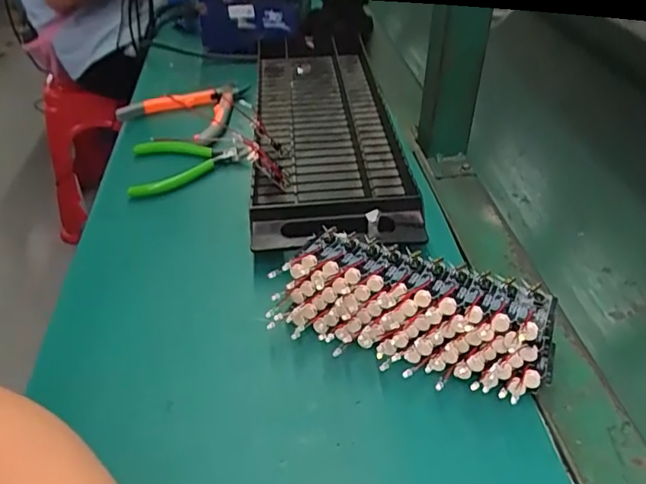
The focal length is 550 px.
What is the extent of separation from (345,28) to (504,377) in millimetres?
479

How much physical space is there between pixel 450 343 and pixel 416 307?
2.9cm

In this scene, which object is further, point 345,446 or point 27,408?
point 345,446

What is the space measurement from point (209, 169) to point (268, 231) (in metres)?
0.129

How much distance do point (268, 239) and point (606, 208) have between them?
0.815 metres

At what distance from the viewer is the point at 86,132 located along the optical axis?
1388 millimetres

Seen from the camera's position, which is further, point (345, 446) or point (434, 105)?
point (434, 105)

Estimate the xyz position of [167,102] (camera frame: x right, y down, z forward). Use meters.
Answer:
(-0.167, -0.150, 0.592)

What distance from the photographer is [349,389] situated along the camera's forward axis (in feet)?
1.076

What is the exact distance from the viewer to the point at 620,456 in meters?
0.295

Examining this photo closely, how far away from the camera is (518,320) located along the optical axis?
0.317 m

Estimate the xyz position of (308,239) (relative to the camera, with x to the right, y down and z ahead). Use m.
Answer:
(-0.010, -0.002, 0.394)

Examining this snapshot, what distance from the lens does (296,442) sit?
30.7 centimetres

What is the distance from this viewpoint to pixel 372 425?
0.310 metres

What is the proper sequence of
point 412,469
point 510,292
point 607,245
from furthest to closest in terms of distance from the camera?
1. point 607,245
2. point 510,292
3. point 412,469

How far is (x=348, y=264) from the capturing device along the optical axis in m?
0.358

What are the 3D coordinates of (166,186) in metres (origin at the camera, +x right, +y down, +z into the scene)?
(-0.143, -0.051, 0.503)

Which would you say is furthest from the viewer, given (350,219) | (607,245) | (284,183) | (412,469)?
(607,245)

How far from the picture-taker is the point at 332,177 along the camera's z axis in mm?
498

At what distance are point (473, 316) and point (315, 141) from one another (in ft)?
0.916

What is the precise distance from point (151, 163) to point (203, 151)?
51 millimetres

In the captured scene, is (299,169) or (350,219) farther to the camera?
(299,169)

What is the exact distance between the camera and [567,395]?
321mm
